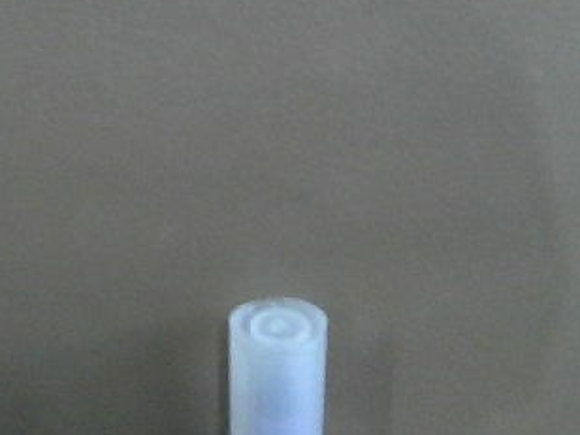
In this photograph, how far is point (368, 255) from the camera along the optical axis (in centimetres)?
14.7

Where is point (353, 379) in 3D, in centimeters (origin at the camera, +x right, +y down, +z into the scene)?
(1.1, 2.8, 15.7)

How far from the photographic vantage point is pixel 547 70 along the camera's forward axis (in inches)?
5.45

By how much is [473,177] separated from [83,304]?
67 millimetres

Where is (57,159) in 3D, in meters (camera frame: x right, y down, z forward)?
(-0.036, -0.009, 0.132)

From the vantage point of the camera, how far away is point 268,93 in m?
0.133

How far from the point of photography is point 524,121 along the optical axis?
14.1 cm

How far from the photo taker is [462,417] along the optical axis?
0.163 metres

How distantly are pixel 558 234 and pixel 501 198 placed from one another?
0.012m

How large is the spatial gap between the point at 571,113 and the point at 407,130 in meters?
0.026

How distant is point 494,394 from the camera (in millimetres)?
162

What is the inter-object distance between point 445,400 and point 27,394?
2.88 inches

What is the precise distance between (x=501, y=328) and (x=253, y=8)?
71 millimetres

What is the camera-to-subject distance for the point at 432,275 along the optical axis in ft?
0.494

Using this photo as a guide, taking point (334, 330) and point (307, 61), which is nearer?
point (307, 61)

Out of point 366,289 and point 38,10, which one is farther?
point 366,289

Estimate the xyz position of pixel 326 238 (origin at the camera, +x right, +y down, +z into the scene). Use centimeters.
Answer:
(0.6, 0.3, 14.5)

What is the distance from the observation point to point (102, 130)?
13.1 cm

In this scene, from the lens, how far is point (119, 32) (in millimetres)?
126

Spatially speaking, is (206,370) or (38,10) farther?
(206,370)

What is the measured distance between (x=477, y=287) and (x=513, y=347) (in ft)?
0.047
